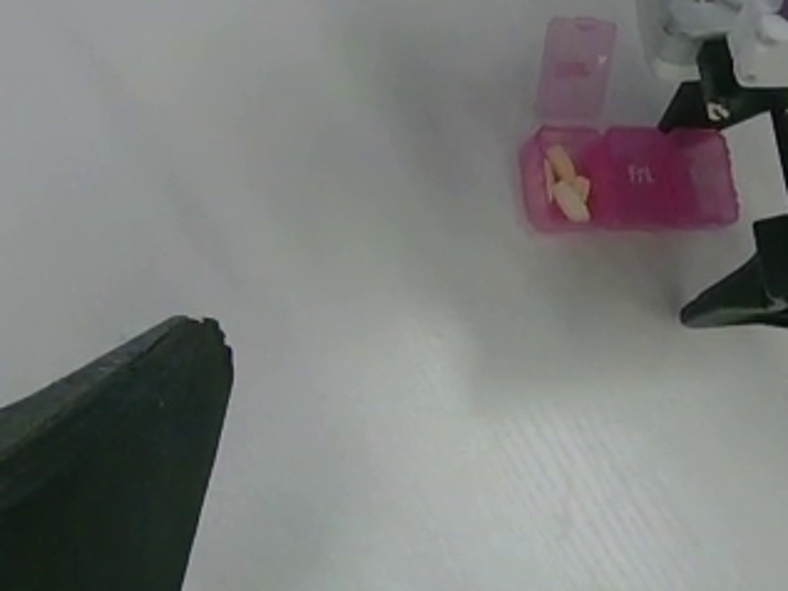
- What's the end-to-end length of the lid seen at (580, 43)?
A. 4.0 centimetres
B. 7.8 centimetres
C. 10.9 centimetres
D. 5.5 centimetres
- A. 4.0 centimetres
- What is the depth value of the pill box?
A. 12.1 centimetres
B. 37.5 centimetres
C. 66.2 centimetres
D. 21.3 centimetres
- B. 37.5 centimetres
